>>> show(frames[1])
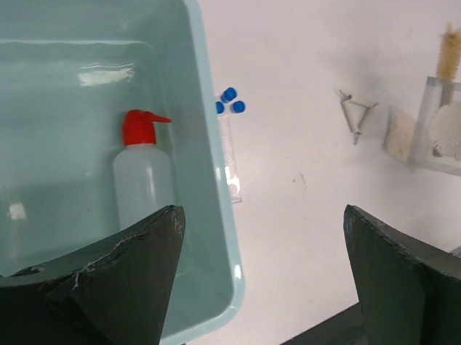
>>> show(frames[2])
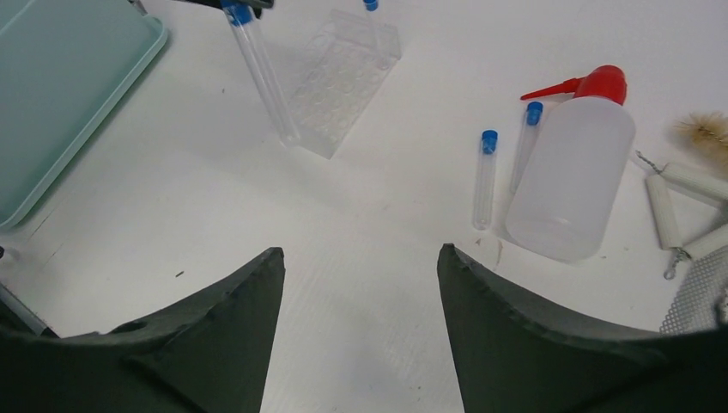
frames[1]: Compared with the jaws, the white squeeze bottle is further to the left in the image.
